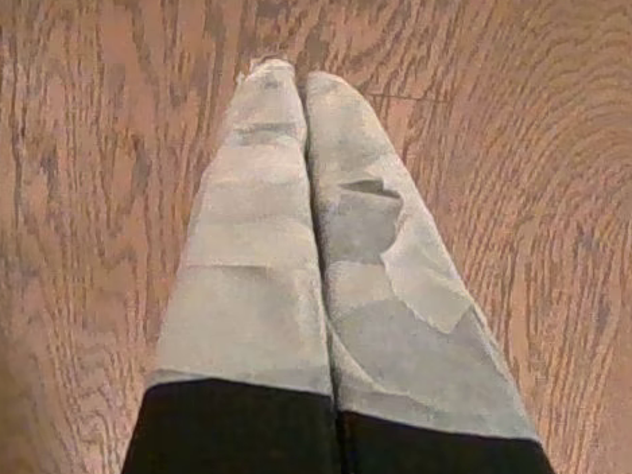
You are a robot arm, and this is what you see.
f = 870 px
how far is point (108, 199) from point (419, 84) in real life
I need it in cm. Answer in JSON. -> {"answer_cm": 21.4}
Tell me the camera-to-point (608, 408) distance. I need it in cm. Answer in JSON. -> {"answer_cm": 64.3}
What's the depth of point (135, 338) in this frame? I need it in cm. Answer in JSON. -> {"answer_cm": 57.1}
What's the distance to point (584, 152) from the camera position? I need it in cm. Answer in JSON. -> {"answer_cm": 59.2}
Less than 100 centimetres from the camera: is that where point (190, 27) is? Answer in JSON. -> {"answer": true}
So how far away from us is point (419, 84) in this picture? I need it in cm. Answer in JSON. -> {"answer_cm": 56.1}
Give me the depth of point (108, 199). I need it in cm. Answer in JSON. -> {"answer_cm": 54.5}
